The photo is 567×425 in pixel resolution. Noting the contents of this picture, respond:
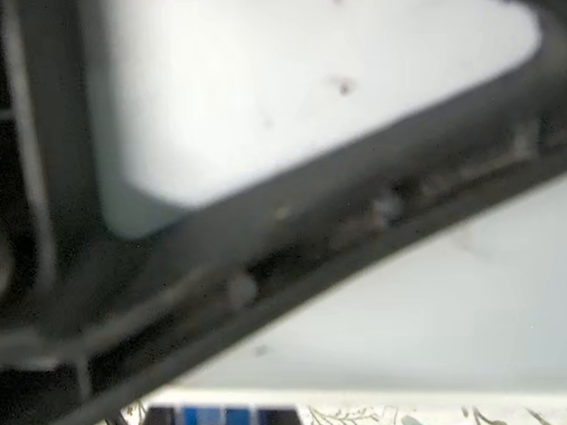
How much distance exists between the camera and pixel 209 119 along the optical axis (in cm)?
5.8

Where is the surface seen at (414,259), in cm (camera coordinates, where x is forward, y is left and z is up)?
(6.6, -1.4, -0.4)

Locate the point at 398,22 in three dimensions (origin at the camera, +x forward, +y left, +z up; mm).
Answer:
(56, -11, 18)

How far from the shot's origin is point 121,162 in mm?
59

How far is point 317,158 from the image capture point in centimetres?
6.0

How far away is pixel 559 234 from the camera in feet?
0.213

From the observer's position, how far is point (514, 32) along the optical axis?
5.6 centimetres

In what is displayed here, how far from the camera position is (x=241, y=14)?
5.5 cm

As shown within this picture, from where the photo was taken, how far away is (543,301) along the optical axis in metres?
0.068

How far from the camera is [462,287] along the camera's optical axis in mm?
68

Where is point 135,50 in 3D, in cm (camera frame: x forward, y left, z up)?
(5.5, 1.5, 1.5)

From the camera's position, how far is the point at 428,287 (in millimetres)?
68
